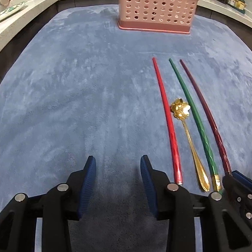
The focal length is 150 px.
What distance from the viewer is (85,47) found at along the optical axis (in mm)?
251

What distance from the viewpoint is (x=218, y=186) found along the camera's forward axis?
0.137 metres

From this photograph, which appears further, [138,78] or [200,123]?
[138,78]

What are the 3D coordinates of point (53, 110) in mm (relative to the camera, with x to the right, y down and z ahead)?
(-97, -21, 181)

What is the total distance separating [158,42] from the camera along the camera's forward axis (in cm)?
26.9

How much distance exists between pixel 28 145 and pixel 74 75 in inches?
4.93

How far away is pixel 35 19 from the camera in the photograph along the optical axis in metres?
0.344

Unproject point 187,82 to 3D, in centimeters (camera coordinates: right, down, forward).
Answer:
(9.8, -6.8, 21.6)

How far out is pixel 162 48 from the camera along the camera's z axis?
25.7 cm

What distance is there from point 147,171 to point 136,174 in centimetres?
5.1

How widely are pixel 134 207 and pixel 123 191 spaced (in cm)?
2.1

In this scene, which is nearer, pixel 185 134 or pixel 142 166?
pixel 142 166

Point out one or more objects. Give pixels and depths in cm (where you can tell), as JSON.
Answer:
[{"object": "soft blue mat", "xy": [81, 98], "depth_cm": 19.1}, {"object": "flat plate", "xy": [5, 12]}]

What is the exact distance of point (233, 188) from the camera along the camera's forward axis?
12.1cm

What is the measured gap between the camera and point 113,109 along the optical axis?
185 millimetres

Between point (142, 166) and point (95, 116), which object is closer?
point (142, 166)

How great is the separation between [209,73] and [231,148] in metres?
0.144

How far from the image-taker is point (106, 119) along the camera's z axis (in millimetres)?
178
